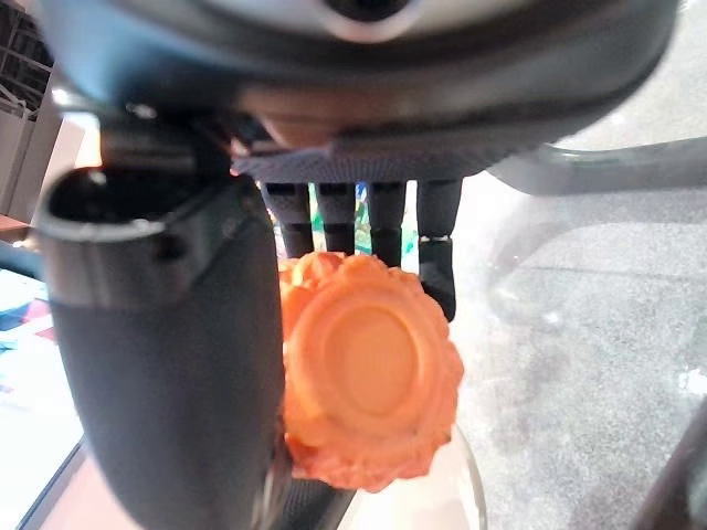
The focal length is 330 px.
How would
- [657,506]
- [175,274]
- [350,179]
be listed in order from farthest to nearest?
1. [657,506]
2. [350,179]
3. [175,274]

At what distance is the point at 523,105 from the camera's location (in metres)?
0.05

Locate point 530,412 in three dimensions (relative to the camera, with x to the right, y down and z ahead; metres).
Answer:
(0.292, 0.223, 0.542)

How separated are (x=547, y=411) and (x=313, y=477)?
0.56 metres

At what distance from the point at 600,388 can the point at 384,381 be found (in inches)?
20.85

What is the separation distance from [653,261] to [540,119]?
548 millimetres

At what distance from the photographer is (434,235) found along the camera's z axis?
0.15 meters

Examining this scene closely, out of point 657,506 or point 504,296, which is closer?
point 657,506

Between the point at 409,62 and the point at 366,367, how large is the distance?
67 mm

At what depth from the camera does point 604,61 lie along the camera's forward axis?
47 mm

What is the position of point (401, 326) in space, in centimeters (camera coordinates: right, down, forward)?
(1.3, 1.4, 8.9)

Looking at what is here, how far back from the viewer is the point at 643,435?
1.345 feet

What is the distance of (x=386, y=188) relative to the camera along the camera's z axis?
0.480 ft

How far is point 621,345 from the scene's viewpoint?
46.2cm

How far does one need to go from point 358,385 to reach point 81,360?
5.8 cm

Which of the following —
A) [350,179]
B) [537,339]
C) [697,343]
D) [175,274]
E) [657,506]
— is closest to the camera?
[175,274]

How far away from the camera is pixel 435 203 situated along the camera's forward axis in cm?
12.7

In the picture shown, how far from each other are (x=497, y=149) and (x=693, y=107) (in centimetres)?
64.2

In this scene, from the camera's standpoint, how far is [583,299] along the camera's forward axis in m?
0.52

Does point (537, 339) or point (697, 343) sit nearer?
point (697, 343)

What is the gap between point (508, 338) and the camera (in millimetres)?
624

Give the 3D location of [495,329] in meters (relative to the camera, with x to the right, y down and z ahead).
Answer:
(0.285, 0.107, 0.659)

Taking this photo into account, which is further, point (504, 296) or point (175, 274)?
point (504, 296)
